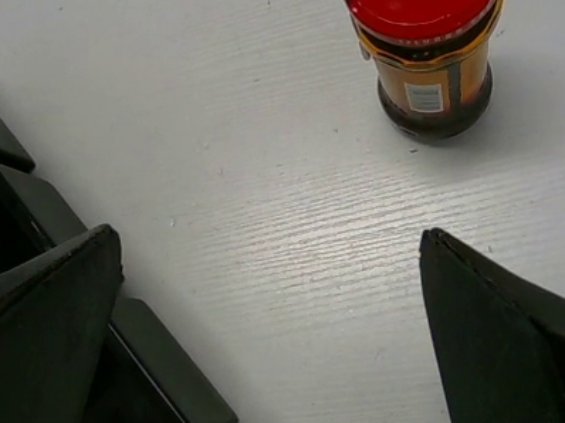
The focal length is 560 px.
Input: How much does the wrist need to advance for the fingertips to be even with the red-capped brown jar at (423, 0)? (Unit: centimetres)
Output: 11.2 cm
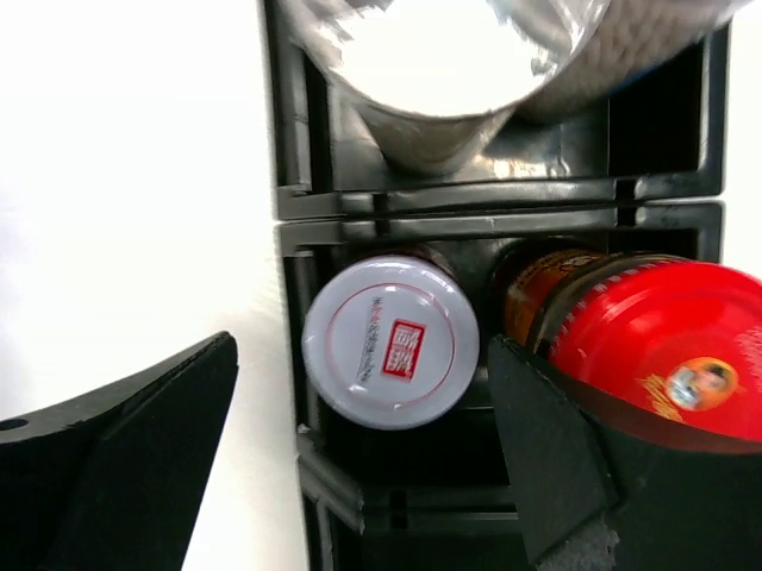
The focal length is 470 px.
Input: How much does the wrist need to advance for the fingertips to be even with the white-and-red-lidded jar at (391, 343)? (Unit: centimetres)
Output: 0.7 cm
